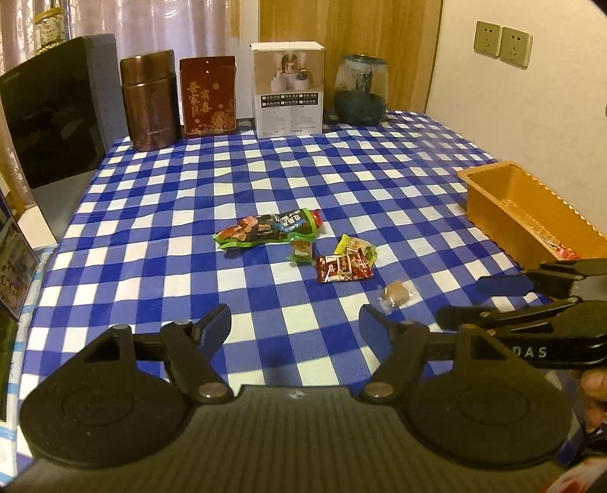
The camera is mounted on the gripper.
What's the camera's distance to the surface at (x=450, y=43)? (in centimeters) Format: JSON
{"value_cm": 53.9}
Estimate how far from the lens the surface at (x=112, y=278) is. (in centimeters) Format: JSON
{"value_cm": 25.0}
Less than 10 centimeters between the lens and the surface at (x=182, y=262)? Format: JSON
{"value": false}
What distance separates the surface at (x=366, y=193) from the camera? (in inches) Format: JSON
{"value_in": 15.2}
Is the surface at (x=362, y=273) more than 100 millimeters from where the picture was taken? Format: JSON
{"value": true}
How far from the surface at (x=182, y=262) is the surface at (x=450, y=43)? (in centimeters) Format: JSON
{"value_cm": 81.5}
